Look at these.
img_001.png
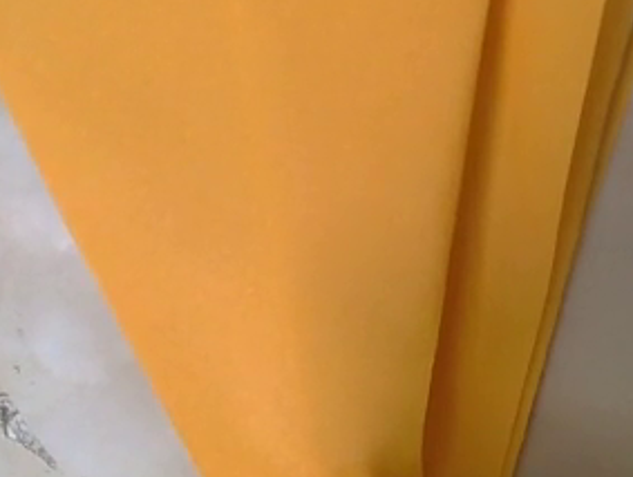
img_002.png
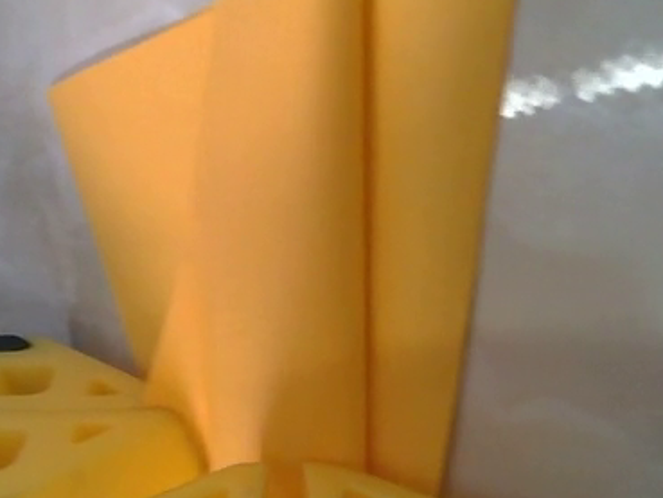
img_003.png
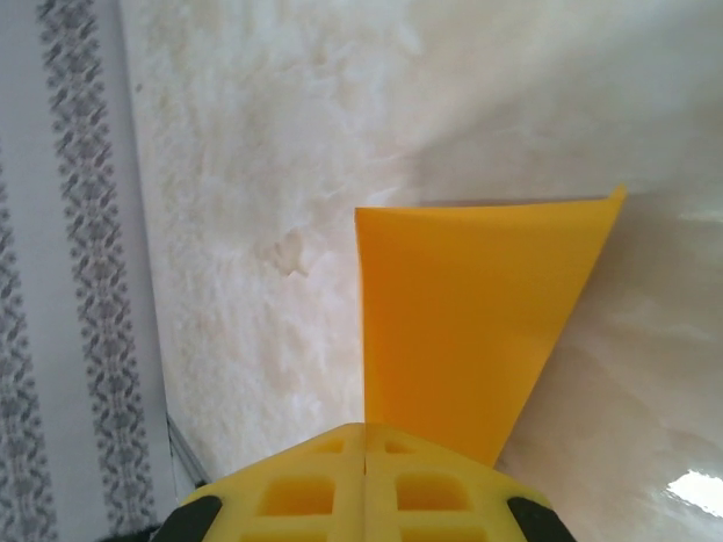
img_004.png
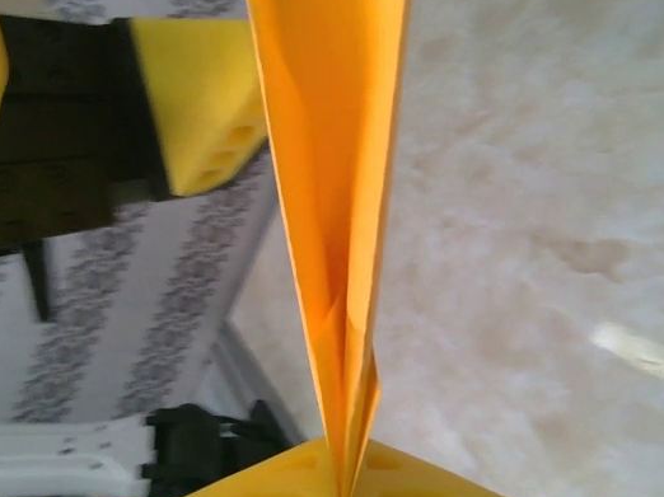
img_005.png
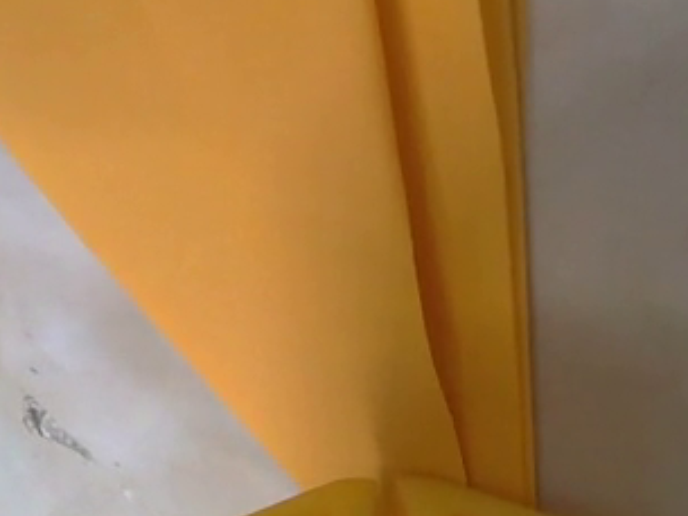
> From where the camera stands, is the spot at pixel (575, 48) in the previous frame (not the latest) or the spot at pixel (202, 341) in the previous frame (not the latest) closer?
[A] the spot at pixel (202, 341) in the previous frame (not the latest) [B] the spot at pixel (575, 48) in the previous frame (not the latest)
[B]
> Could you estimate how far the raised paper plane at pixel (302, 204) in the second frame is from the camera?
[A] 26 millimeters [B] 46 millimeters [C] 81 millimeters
[C]
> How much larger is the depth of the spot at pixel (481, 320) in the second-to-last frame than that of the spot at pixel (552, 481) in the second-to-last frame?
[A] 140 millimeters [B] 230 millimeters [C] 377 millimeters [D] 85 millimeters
[D]
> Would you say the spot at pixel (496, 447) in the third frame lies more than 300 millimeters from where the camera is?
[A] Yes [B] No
[B]
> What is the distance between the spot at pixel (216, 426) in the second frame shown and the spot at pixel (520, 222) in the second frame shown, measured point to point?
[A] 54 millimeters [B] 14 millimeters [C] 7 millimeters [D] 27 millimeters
[A]
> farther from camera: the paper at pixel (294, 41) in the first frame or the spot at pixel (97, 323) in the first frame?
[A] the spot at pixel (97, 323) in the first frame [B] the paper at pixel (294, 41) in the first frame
[A]
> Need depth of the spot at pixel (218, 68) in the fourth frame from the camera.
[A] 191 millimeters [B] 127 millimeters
[B]
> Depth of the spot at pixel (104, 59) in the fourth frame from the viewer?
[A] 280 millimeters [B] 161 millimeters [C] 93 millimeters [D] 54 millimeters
[B]
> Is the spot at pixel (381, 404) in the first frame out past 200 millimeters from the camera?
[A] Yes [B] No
[B]
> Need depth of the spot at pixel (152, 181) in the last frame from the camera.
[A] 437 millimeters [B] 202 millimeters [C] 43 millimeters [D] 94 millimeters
[D]
